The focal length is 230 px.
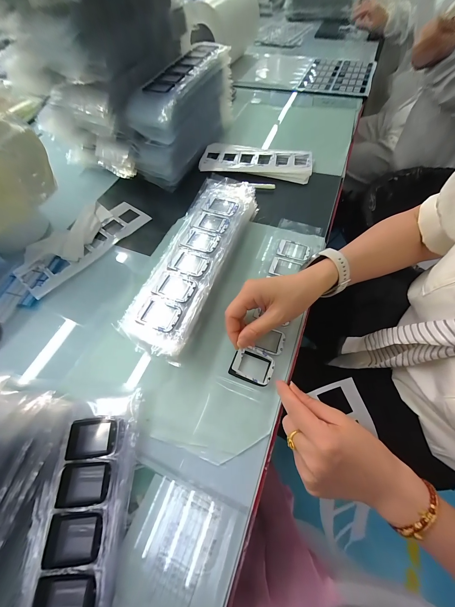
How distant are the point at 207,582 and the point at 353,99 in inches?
40.76

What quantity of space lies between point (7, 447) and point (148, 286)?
0.20m

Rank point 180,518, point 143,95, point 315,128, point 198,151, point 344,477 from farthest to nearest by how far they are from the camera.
point 315,128 → point 198,151 → point 143,95 → point 180,518 → point 344,477

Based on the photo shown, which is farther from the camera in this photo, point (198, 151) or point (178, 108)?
point (198, 151)

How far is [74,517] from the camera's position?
22.2 centimetres

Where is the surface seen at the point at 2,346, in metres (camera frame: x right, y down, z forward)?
(-0.327, 0.062, 0.332)

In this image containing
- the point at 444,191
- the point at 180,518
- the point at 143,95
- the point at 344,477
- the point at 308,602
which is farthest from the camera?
the point at 143,95

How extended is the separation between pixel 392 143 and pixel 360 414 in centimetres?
108.8

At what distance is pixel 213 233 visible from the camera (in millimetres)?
335

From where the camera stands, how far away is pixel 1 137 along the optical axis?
285 millimetres

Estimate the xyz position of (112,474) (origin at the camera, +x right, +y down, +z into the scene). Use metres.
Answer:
(-0.121, 0.179, 0.240)

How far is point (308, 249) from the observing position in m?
0.38

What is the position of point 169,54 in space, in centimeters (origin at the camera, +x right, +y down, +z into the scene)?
(-12.1, -51.8, 47.4)

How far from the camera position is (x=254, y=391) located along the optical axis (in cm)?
27.9

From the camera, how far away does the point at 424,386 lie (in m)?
0.25

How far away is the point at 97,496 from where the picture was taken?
0.751 ft

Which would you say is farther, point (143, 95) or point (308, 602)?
point (143, 95)

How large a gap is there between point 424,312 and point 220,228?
0.28m

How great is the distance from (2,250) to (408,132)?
1.24 meters

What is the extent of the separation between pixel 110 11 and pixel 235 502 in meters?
0.79

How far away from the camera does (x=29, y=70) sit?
0.38m

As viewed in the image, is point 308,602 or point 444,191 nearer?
point 444,191

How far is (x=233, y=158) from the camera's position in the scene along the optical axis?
50.5cm
